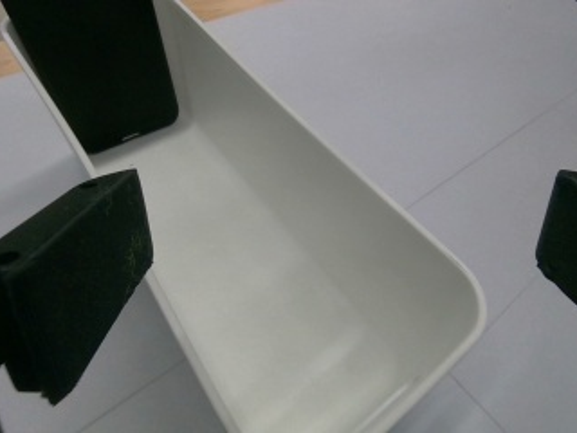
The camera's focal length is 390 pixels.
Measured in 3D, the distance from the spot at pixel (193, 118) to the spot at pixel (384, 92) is 0.18 metres.
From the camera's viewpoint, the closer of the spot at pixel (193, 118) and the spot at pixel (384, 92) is the spot at pixel (193, 118).
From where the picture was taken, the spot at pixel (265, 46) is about 0.40 metres away.
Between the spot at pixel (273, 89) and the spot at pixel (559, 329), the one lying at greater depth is the spot at pixel (273, 89).
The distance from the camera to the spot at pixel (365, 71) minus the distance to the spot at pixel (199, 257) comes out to 0.14 metres.
